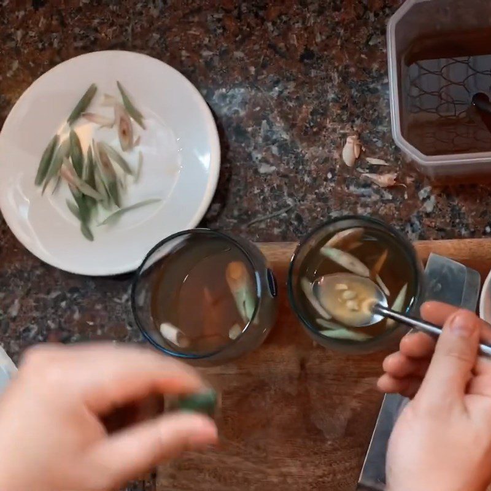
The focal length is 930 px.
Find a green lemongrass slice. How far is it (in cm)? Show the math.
Location: (128, 209)
Endpoints: (97, 225), (159, 197)
Span in pixels = sqrt((159 - 97)^2 + (225 - 197)^2) = 68 px
True span: about 4.9 cm
Distance from the camera = focal length * true span / span in pixels = 930 * 4.9 / 68 = 67.0 cm
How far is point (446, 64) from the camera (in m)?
0.663
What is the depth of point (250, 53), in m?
0.686
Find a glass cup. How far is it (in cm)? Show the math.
Location: (205, 296)
Endpoints: (131, 290), (276, 304)
Span in pixels = sqrt((276 - 131)^2 + (304 - 290)^2) = 146 px
True span: about 9.3 cm
Distance from the camera = focal length * true span / span in pixels = 930 * 9.3 / 146 = 59.2 cm
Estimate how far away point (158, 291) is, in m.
0.603
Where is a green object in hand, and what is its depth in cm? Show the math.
Location: (199, 402)
Endpoints: (177, 404), (217, 401)
Span in pixels = sqrt((217 - 177)^2 + (404 - 401)^2) = 40 px
True span: about 2.4 cm
Distance from the camera = focal length * true span / span in pixels = 930 * 2.4 / 40 = 55.8 cm
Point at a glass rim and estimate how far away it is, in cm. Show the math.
Location: (374, 222)
Endpoints: (291, 308), (413, 248)
Span in pixels = sqrt((413 - 291)^2 + (308 - 248)^2) = 136 px
True span: about 8.3 cm
Distance from the camera = focal length * true span / span in pixels = 930 * 8.3 / 136 = 56.8 cm
